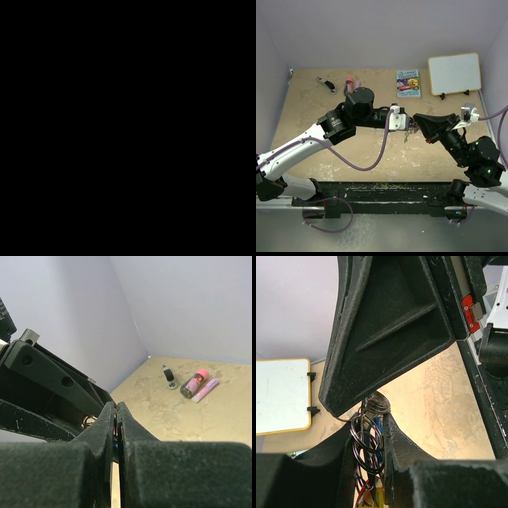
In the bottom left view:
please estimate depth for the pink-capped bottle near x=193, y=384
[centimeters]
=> Depth: 72.2 cm.
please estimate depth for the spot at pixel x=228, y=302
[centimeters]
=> Depth: 67.3 cm.
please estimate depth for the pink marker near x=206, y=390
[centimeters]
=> Depth: 71.1 cm.
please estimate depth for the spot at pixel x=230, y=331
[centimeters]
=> Depth: 72.7 cm.
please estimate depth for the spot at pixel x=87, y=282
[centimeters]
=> Depth: 84.2 cm.
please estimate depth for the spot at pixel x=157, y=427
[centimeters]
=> Depth: 68.1 cm.
